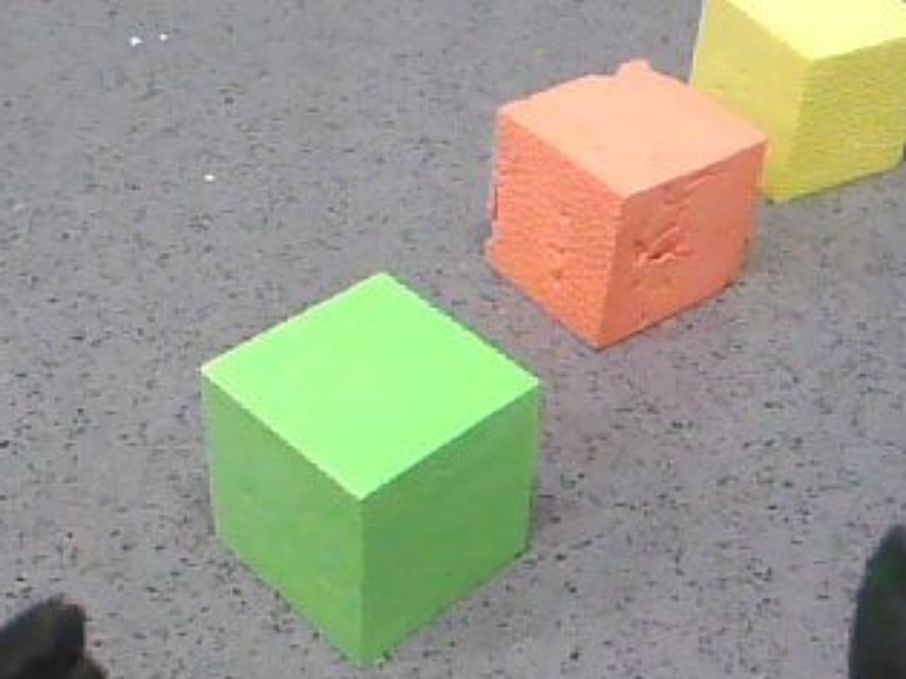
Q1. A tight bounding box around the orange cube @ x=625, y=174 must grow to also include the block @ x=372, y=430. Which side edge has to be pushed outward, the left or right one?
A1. left

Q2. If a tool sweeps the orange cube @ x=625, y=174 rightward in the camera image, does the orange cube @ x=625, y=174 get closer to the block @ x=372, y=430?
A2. no

